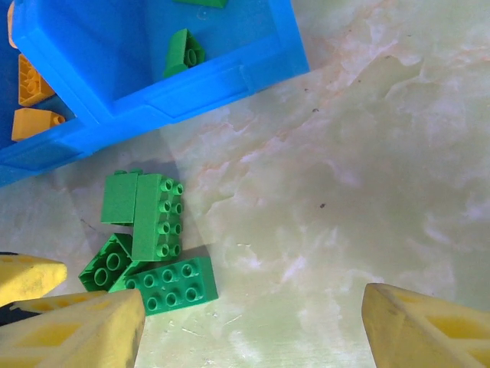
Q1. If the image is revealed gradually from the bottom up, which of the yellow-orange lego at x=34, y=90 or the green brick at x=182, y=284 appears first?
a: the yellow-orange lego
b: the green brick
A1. b

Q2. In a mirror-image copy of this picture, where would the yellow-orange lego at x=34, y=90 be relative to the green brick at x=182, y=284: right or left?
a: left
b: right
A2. b

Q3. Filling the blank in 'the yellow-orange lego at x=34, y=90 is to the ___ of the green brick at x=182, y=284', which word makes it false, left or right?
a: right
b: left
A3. a

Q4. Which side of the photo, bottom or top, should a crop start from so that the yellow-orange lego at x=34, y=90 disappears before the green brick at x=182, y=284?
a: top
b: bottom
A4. a

